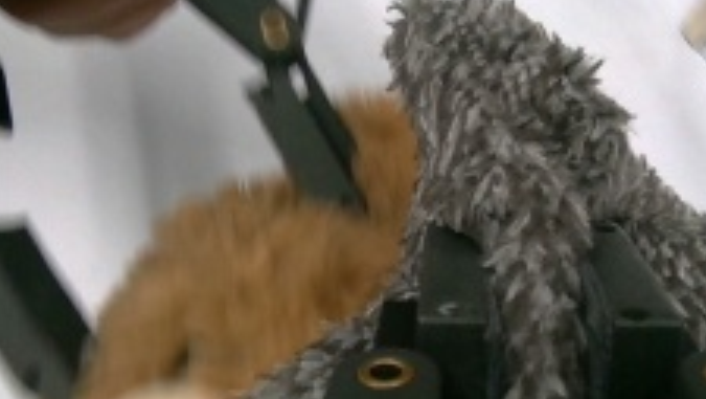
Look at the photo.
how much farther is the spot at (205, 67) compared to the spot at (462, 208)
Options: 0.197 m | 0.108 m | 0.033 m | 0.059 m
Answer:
0.197 m
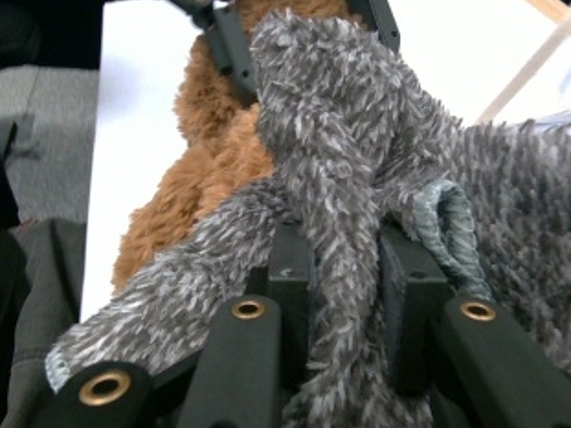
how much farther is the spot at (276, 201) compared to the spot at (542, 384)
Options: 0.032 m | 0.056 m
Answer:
0.056 m
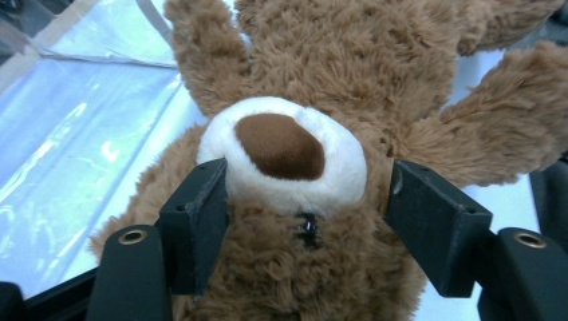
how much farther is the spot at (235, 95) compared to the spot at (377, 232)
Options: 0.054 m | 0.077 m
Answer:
0.077 m
